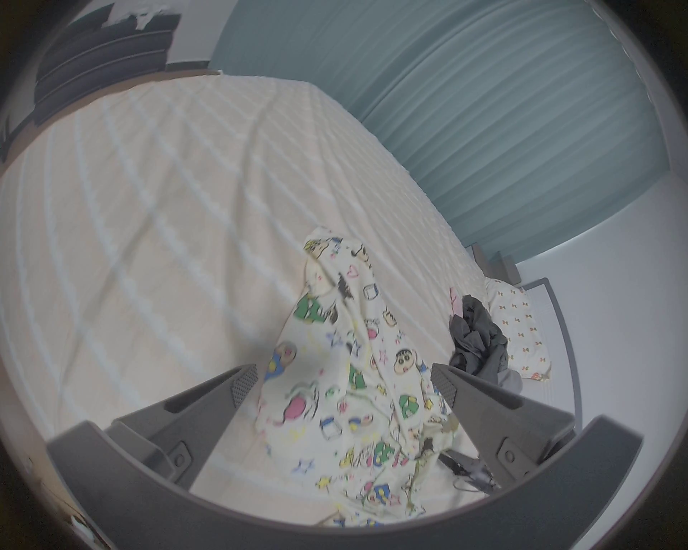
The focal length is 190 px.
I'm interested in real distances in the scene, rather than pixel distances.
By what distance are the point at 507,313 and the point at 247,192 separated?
4.347 ft

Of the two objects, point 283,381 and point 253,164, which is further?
point 253,164

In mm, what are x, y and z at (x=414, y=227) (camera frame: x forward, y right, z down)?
(642, 262, -173)

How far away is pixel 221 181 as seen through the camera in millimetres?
248

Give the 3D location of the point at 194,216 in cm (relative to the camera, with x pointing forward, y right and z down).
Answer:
(20.7, -20.4, -8.1)

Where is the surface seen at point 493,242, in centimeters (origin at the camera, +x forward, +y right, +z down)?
(132.3, 131.1, -28.0)

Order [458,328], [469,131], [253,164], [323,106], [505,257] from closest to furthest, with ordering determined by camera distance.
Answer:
[253,164] → [458,328] → [323,106] → [469,131] → [505,257]

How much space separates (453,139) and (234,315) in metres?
1.42

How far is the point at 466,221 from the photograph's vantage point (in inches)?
48.66

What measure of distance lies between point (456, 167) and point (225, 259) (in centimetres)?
140.4

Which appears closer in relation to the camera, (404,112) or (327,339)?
(327,339)

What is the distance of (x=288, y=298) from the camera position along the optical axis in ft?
0.84

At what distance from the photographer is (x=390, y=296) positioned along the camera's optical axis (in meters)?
0.40

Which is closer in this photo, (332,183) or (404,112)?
(332,183)

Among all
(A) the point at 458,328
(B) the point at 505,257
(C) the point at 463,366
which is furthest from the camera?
(B) the point at 505,257

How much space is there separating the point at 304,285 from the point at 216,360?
15.9 cm

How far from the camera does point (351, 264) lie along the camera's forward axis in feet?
1.02

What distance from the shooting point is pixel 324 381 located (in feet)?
0.67

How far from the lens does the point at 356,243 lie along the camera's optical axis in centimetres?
32.8

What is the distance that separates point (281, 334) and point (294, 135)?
1.637 feet

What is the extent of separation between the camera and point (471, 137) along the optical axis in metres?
0.85

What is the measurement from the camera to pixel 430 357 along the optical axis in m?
0.41

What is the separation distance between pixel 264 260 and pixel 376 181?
0.53 m
